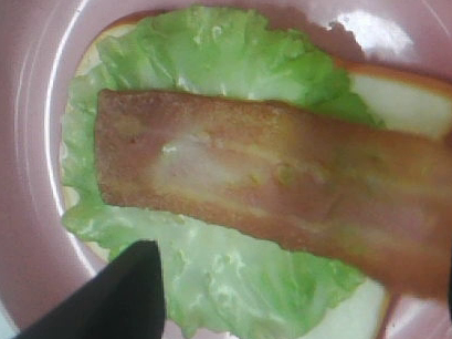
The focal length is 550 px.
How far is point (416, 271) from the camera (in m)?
0.163
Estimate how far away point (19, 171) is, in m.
0.223
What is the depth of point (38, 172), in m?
0.225
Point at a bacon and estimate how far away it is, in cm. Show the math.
Position in the image: (374, 198)
Edge pixels: (265, 238), (303, 110)
Size in pixels = √((303 - 265)² + (238 - 110)²) = 134 px
True size ≈ 4.2 cm
Distance = focal length · true size / size in pixels = 550 · 4.2 / 134 = 17.2 cm
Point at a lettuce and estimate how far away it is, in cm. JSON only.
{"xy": [231, 281], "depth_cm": 18.3}
